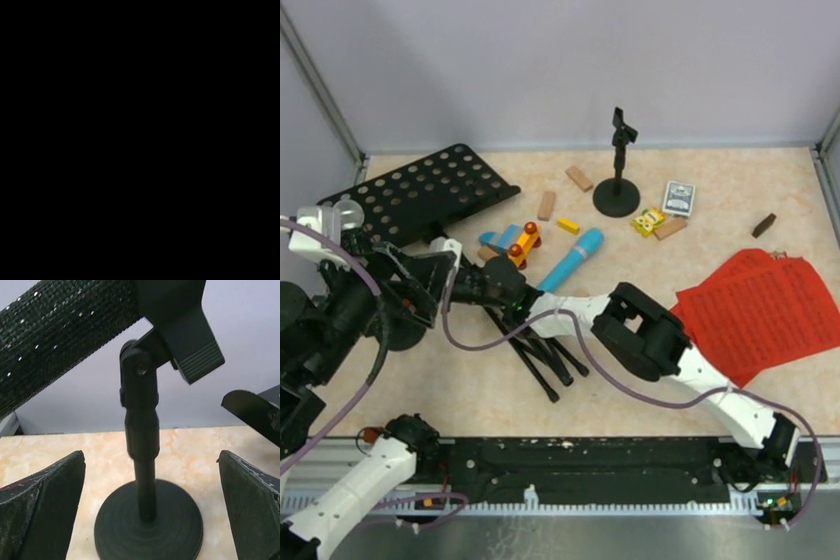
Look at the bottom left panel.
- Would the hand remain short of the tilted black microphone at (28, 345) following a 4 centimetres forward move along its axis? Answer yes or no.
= No.
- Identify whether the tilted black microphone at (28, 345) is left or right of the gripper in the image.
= left
